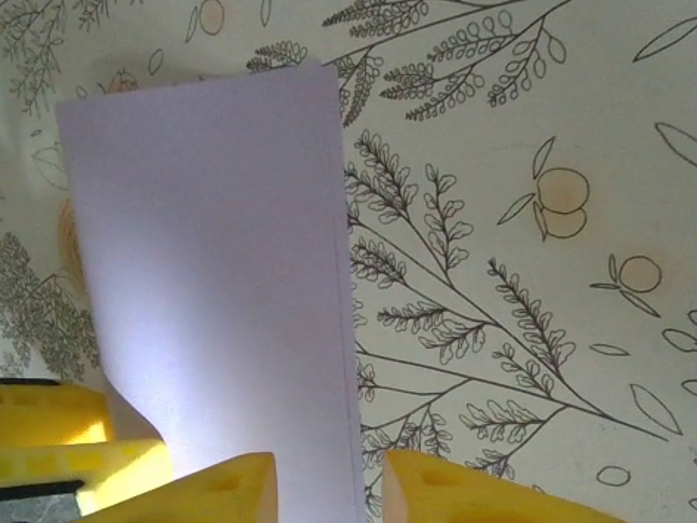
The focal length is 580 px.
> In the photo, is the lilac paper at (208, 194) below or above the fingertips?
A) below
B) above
B
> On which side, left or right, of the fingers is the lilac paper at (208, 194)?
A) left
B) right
A
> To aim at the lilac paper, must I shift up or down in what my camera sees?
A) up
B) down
A
